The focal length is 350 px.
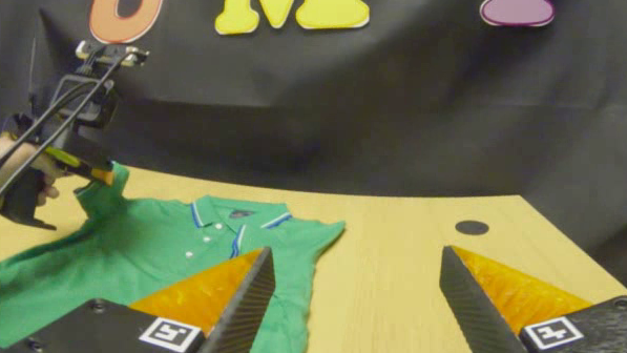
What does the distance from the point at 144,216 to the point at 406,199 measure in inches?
18.58

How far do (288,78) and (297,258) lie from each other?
0.405m

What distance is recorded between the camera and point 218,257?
42.3 centimetres

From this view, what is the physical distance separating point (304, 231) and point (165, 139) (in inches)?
18.85

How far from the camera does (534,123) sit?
527 millimetres

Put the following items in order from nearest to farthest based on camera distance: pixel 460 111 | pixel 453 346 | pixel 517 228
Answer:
pixel 453 346 < pixel 517 228 < pixel 460 111

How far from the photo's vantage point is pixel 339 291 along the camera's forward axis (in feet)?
1.205

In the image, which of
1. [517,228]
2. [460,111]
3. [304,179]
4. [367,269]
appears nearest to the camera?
[367,269]

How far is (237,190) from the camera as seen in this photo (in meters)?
0.675

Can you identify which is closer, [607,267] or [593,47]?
[593,47]

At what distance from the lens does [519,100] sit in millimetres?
522

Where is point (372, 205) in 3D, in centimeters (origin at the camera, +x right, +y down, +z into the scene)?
(10.5, 6.1, 60.5)

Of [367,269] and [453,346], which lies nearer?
[453,346]

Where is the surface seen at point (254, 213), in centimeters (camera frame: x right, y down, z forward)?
(-9.8, 7.3, 55.8)

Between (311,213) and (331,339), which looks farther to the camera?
(311,213)

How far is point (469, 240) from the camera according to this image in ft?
1.480

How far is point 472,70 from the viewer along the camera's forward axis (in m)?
0.533

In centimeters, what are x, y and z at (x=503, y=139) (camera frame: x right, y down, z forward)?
(35.9, -6.6, 56.4)

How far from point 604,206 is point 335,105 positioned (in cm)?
59.8

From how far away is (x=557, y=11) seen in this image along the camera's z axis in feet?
1.379

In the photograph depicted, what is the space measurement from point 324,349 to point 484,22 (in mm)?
609

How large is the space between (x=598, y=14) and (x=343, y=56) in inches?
20.57

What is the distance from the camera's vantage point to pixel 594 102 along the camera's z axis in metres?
0.451
